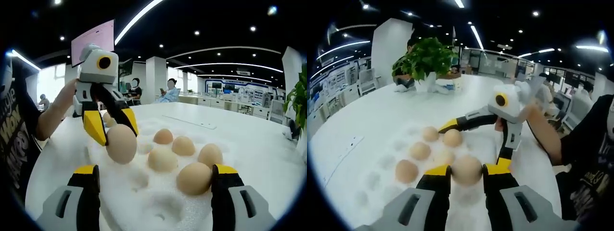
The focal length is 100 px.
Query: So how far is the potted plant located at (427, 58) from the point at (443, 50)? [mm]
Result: roughly 116 mm
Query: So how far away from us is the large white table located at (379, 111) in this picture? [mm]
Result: roughly 350 mm
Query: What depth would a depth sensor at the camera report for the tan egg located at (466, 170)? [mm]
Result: roughly 99 mm
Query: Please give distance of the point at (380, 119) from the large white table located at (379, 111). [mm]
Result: roughly 89 mm
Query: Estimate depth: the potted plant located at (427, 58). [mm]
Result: roughly 422 mm
